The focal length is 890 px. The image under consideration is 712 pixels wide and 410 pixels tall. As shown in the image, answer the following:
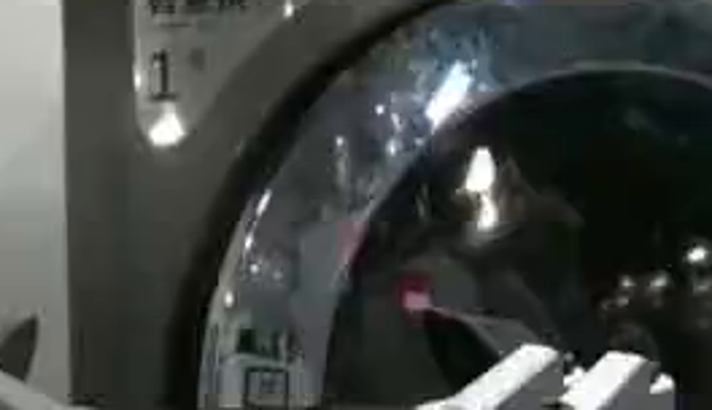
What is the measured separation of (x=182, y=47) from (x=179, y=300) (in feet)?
0.507

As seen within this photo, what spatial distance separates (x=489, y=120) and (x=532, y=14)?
0.070 meters

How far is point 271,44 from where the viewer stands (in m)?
0.546

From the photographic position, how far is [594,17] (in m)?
0.583

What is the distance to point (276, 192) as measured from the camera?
1.714 ft

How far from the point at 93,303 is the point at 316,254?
0.456 feet

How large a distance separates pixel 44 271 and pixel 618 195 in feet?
2.890

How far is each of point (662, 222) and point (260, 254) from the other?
29.4 cm

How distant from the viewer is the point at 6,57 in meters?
1.272

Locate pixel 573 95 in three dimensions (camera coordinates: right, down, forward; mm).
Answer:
(136, -71, 600)

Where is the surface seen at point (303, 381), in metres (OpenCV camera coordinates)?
(-0.032, 0.099, 0.517)

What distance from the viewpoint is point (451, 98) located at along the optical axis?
0.555 m

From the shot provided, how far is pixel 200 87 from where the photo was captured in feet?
1.762

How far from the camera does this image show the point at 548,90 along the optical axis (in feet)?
1.925

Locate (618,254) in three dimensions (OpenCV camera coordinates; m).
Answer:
(0.175, 0.032, 0.656)

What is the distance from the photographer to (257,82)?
1.782ft

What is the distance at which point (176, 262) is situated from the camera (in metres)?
0.525

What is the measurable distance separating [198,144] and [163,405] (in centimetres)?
15.5
